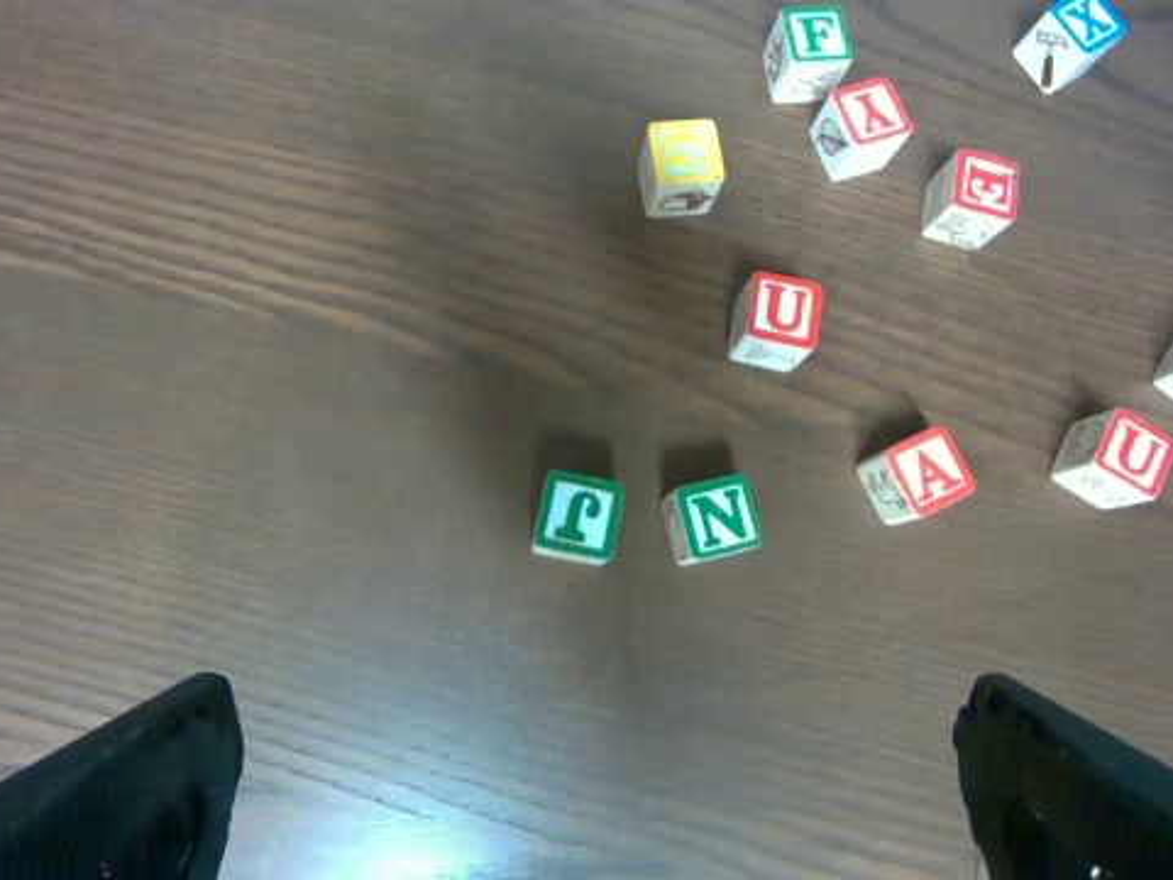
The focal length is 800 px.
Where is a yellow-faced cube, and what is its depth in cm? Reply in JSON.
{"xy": [680, 167], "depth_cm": 34.2}
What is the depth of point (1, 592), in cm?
30.6
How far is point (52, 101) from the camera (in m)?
0.35
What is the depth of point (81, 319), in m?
0.33
